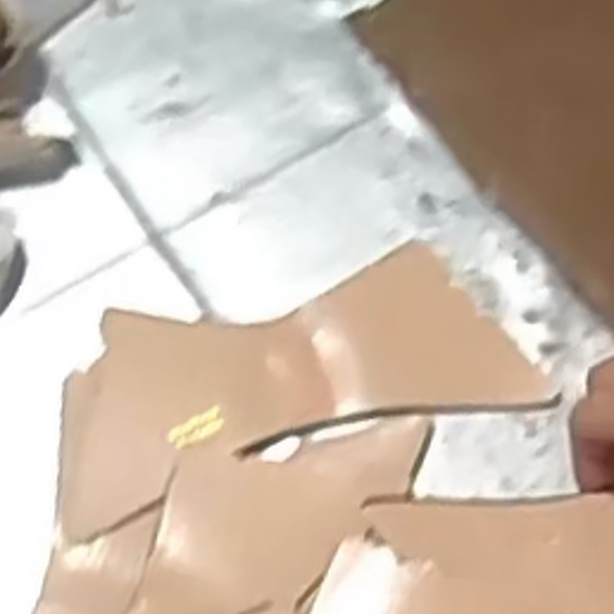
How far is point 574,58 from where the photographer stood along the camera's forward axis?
0.74 metres

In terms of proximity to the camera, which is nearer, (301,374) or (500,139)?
(301,374)

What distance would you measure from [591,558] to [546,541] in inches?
0.84

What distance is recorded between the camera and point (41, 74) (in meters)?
0.69

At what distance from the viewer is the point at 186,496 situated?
59.9cm

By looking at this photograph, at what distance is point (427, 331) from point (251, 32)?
0.632ft

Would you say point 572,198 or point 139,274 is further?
point 572,198

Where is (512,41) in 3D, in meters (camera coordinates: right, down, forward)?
(0.111, -0.143, 0.737)

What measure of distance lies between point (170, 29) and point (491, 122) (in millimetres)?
176

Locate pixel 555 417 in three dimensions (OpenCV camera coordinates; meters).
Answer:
(0.116, 0.052, 0.627)

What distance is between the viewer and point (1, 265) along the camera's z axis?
0.64m

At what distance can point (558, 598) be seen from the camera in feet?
1.91

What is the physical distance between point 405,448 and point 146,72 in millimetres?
243

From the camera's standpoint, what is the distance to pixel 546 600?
1.906 ft

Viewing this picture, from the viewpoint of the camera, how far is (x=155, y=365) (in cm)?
62.1

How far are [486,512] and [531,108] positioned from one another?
237 mm

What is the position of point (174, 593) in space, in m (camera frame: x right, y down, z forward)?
(-0.057, 0.125, 0.583)

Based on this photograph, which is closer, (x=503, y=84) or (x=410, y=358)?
(x=410, y=358)

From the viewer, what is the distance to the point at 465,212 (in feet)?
2.21

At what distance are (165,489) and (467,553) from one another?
0.14 meters

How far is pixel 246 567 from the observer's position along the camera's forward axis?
1.926 feet

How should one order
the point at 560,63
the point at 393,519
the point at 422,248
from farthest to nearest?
the point at 560,63 → the point at 422,248 → the point at 393,519

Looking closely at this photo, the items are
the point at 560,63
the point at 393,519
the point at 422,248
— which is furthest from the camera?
the point at 560,63
